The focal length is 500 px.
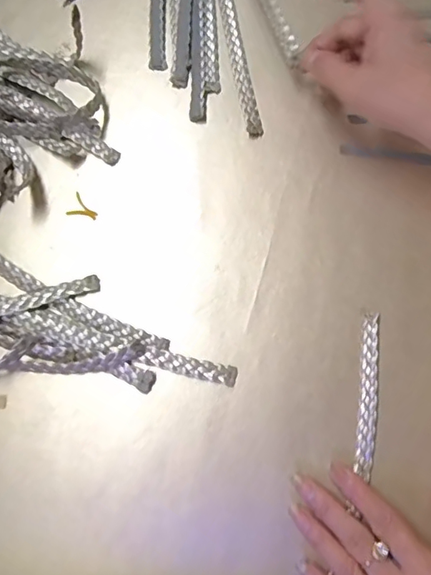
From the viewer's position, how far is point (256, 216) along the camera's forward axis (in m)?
0.36

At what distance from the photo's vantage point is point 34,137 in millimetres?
381

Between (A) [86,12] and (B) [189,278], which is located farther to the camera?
(A) [86,12]

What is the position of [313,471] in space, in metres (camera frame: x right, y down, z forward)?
(0.063, 0.117, 0.323)

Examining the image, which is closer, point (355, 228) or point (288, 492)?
point (288, 492)

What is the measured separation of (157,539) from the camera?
1.074ft

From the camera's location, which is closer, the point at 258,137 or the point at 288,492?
the point at 288,492

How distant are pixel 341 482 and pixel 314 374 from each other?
0.07m

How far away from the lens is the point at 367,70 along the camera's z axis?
0.31 metres

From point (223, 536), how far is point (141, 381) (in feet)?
0.36

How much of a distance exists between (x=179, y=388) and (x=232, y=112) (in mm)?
211

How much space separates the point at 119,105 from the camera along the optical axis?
0.39 metres

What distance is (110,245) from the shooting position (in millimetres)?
369

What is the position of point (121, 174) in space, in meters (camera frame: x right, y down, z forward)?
(-0.072, -0.087, 0.378)

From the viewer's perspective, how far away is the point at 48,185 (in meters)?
0.38

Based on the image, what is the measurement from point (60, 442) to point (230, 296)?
0.491ft

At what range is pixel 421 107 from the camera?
11.71 inches

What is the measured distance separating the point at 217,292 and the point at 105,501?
0.503ft

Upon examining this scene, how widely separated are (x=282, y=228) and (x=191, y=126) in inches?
4.31

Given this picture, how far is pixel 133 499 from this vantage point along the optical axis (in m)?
0.34

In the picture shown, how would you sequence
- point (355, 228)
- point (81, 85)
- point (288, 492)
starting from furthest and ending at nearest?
point (81, 85)
point (355, 228)
point (288, 492)

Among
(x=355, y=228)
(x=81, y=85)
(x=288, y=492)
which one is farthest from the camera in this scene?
(x=81, y=85)

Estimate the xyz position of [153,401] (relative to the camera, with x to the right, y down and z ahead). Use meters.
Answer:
(-0.042, 0.077, 0.345)
